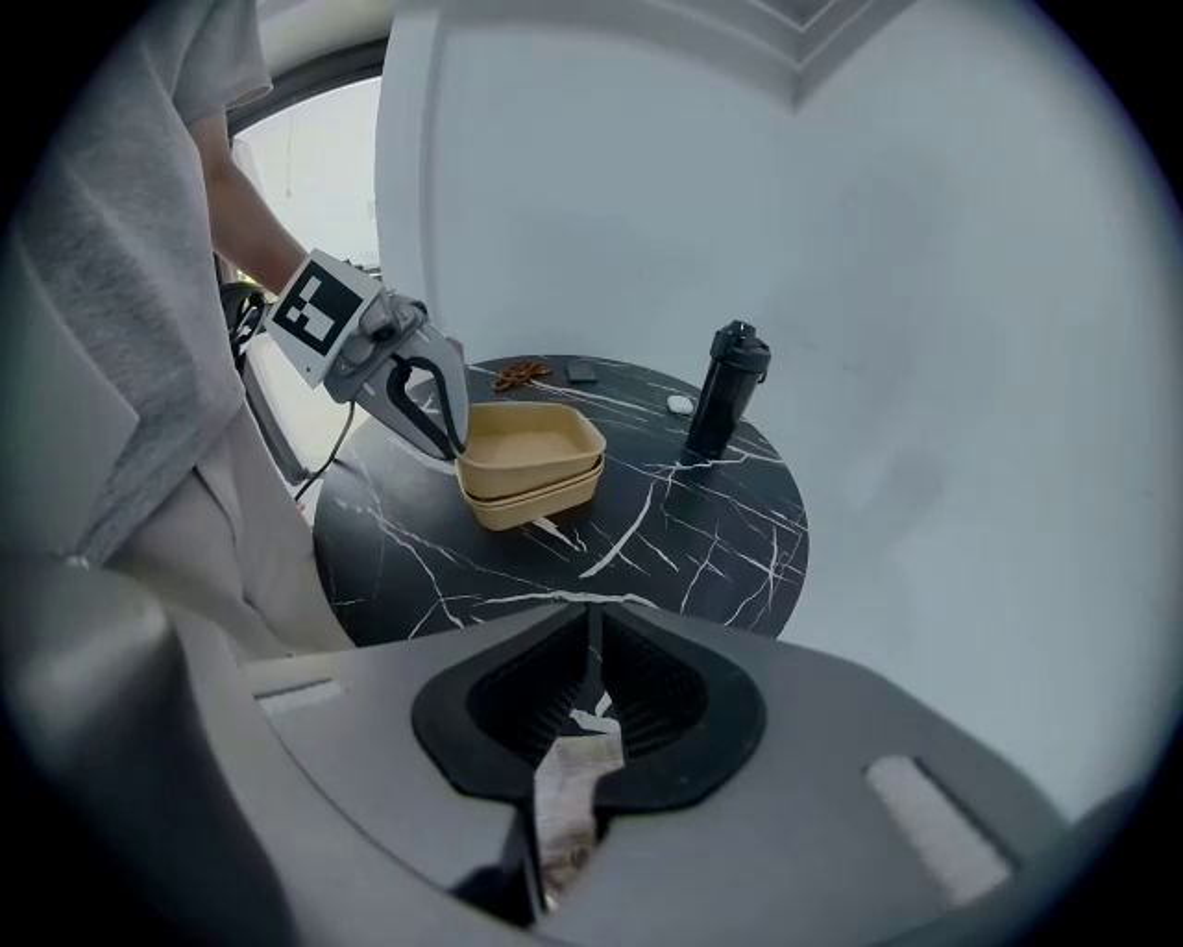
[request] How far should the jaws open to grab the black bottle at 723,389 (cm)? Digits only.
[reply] 7.2
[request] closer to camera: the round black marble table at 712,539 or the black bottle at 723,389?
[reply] round black marble table
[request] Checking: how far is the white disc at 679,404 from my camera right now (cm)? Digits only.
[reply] 55.7
